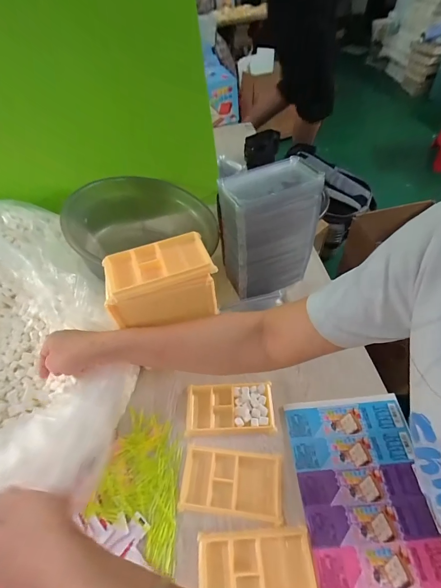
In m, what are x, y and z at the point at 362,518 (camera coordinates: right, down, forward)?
(0.179, 0.284, 0.366)

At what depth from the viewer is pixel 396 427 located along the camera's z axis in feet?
1.398

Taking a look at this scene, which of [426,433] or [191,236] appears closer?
[426,433]

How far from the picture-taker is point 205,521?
1.240 feet

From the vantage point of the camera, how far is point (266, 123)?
2308 mm

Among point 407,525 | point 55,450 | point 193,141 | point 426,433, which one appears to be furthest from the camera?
point 193,141

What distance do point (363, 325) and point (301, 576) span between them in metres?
0.307

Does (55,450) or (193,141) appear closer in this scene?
(55,450)

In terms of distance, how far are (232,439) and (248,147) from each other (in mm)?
812

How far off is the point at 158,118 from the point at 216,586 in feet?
2.340

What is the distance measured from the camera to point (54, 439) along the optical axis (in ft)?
1.067

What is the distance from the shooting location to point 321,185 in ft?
1.450

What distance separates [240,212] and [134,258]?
159 mm

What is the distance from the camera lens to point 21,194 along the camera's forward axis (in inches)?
31.15

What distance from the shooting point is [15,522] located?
23.5 cm

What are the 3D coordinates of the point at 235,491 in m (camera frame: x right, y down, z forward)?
(0.020, 0.265, 0.390)

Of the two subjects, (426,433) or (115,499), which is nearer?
(426,433)

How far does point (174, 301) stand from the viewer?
386mm

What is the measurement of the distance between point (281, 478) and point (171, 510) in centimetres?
15.3

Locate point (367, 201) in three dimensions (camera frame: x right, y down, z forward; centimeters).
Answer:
(71.0, -45.0, 140.6)

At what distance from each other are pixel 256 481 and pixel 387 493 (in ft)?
0.558

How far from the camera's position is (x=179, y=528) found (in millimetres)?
375

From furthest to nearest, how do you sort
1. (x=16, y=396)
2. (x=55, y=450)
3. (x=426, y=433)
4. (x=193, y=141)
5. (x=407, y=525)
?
(x=193, y=141)
(x=16, y=396)
(x=407, y=525)
(x=55, y=450)
(x=426, y=433)
